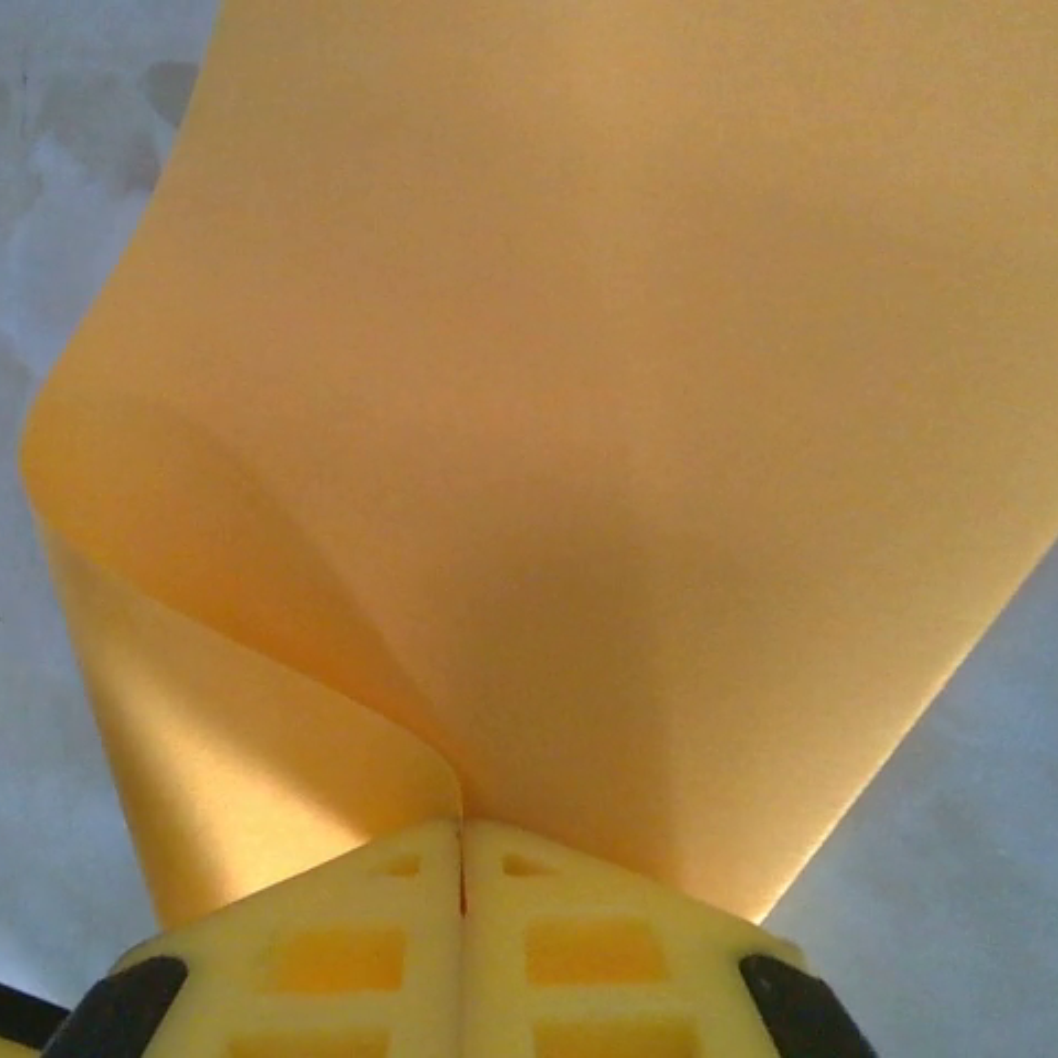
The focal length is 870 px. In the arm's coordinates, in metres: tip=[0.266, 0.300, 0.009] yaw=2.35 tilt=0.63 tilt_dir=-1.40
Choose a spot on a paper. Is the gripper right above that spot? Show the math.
Paper: pixel (565, 417)
Going straight down, the gripper lands at: (469, 858)
Error right in the image ≈ 0.012 m
Error up in the image ≈ 0.047 m
Image right, in the arm's axes = (cos(yaw), sin(yaw)) = (cos(2.35), sin(2.35)) = (-0.703, 0.711)
Image up, in the arm's axes = (-sin(yaw), cos(yaw)) = (-0.711, -0.703)
Move = error right × image right + error up × image up = 0.012 × (-0.703, 0.711) + 0.047 × (-0.711, -0.703) = (-0.042, -0.025) m
New position = tip + move = (0.266, 0.300) + (-0.042, -0.025) = (0.224, 0.275) m
Distance to move = √((-0.042)² + (-0.025)²) = 0.049 m
Lined up (within 0.02 m)? 0.049 ≥ 0.02, so no
